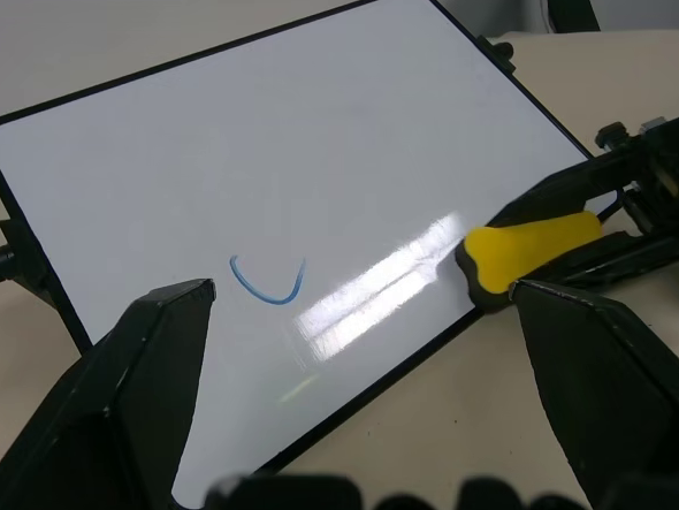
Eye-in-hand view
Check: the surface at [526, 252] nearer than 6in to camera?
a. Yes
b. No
b
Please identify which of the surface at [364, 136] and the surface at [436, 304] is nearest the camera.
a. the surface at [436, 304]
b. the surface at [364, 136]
a
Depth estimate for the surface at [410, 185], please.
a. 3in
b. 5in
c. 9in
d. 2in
c
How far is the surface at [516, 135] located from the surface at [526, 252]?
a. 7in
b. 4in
b
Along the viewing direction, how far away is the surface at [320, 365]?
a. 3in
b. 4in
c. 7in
c
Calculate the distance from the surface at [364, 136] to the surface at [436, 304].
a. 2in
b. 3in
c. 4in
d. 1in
c
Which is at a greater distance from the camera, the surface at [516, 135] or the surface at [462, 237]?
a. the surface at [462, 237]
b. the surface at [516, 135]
b
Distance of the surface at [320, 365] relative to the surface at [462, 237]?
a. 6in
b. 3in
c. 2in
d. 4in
d
